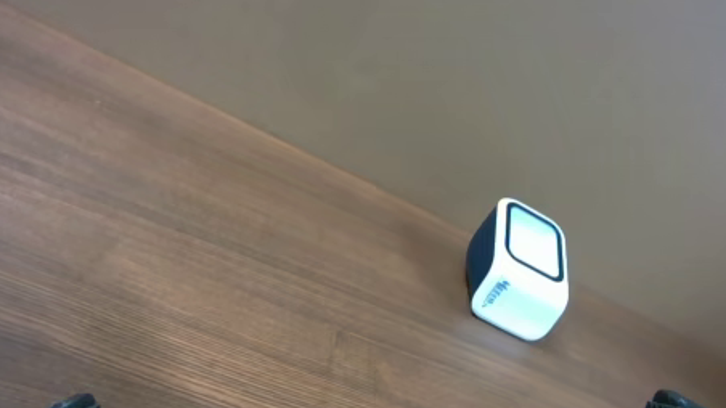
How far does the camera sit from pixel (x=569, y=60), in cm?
Approximately 56.7 centimeters.
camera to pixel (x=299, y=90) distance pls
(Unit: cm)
It's about 58.8 centimeters away.
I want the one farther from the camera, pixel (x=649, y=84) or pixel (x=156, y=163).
I'd go with pixel (x=649, y=84).
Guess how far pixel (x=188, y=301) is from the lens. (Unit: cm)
33.7 centimeters from the camera.
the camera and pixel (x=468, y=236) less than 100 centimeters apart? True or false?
True
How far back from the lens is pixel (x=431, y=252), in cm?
Around 56.4 centimeters.
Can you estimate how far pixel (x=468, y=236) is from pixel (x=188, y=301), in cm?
They're about 40.0 centimeters apart.
